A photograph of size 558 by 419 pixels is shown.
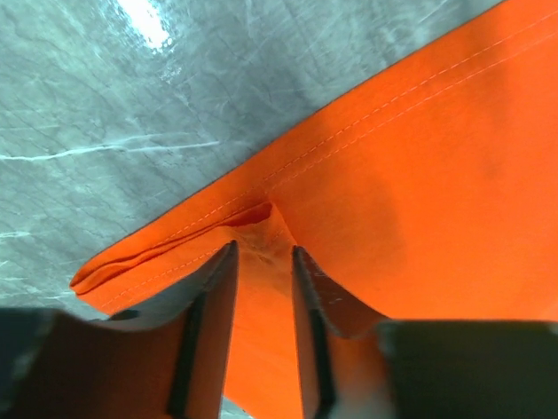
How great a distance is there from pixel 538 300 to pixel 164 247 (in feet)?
0.729

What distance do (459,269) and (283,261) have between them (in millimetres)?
99

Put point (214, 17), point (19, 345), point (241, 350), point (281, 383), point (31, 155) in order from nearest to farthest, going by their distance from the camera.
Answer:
1. point (19, 345)
2. point (214, 17)
3. point (31, 155)
4. point (241, 350)
5. point (281, 383)

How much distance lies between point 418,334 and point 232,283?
0.100m

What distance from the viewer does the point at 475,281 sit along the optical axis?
0.197 meters

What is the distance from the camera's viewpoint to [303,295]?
0.312 feet

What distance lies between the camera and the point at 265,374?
9.25 inches

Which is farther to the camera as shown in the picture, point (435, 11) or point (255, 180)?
point (255, 180)

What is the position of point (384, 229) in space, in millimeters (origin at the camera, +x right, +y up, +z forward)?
(51, -10, 168)

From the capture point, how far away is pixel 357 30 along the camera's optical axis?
4.60 inches

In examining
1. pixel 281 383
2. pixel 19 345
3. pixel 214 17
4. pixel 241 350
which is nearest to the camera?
pixel 19 345

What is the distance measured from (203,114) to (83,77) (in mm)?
42

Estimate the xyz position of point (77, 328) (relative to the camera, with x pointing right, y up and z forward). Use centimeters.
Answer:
(-2.2, -1.3, 3.7)

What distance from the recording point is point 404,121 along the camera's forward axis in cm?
13.6

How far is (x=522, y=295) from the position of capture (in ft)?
0.681

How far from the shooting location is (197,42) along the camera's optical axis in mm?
115

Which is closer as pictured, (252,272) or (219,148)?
(219,148)

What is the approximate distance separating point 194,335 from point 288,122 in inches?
3.52

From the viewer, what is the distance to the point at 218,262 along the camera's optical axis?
0.390 ft

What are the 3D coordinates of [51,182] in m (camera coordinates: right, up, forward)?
(-0.094, 0.011, 0.142)

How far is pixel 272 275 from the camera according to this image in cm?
17.8

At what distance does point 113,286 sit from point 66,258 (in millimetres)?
26

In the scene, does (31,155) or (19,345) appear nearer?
(19,345)
